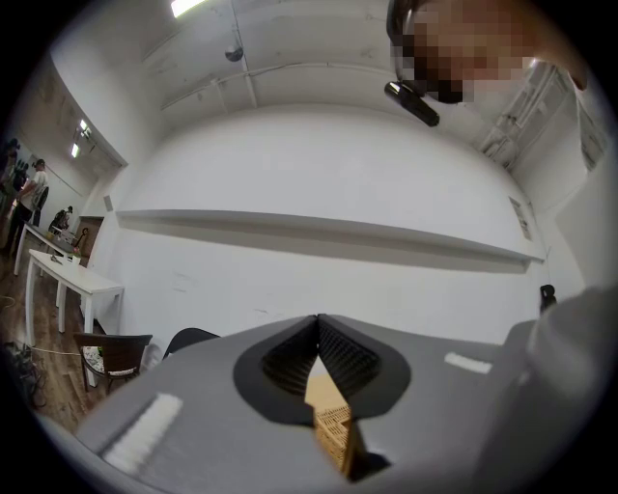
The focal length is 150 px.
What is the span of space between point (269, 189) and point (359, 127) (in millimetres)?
1020

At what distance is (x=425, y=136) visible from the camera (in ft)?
3.474

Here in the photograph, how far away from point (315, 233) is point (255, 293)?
0.484 metres

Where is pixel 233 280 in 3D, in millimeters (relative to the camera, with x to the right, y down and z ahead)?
(-450, 199, 765)

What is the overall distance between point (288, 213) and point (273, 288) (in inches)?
15.95

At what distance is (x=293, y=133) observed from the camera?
3.327ft

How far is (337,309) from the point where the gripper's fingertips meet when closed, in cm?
66.6

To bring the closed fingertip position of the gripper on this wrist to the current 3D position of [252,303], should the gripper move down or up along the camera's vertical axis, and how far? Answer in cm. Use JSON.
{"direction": "down", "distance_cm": 25.8}

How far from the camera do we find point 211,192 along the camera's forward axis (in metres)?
0.807

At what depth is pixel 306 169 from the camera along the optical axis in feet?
2.761

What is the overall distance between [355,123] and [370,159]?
589 mm

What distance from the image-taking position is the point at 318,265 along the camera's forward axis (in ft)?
2.586

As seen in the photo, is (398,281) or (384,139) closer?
(398,281)

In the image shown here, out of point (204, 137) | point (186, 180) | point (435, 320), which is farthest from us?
point (204, 137)

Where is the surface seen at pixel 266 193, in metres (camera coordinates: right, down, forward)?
(-0.257, -0.297, 0.776)

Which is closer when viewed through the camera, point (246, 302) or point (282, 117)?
point (246, 302)

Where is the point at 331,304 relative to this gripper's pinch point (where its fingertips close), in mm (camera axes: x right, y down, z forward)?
(96, 250, 605)

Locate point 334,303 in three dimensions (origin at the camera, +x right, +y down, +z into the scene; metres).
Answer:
(0.119, 0.299, 0.715)

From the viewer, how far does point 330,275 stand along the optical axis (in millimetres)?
767

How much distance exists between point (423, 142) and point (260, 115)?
169.6cm

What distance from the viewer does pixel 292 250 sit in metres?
0.823

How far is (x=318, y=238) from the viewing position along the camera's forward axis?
84.4 centimetres

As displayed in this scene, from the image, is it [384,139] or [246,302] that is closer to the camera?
[246,302]

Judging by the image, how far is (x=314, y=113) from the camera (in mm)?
1168

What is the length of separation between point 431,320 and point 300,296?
2.534 ft

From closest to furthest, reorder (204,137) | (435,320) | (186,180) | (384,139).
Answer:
(435,320) → (186,180) → (384,139) → (204,137)

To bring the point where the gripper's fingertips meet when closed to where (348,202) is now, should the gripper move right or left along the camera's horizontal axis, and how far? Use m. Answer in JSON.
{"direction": "right", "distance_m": 0.186}
